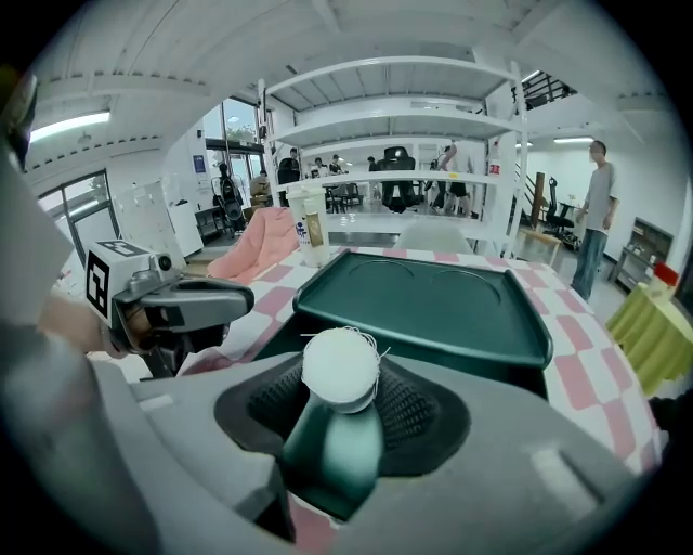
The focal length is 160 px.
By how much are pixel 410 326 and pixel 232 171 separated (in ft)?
19.219

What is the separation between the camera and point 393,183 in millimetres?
1979

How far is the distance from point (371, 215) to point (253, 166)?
202.77 inches

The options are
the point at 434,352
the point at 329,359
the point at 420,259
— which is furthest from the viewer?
the point at 420,259

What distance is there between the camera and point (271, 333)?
226 mm

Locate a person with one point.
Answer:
[593,211]

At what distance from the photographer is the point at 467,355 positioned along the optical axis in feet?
0.330

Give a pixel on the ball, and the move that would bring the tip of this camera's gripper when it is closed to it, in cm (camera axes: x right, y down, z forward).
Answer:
[340,365], offset (0.5, -0.4, -2.6)

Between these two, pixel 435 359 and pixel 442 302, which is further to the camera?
pixel 442 302

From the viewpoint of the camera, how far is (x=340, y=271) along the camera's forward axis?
22.2 cm

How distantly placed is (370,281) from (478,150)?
446.1 centimetres

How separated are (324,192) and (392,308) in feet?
0.959

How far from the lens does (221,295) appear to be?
0.127 meters

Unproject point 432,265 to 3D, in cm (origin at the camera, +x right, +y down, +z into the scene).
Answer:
(12.4, -1.3, 21.3)

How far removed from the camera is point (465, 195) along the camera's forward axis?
2.928 meters

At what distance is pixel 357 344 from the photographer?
89mm

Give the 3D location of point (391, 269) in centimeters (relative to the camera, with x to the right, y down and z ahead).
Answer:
(6.4, -0.6, 21.6)

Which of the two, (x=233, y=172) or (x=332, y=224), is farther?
(x=233, y=172)

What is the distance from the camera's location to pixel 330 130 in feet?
3.463
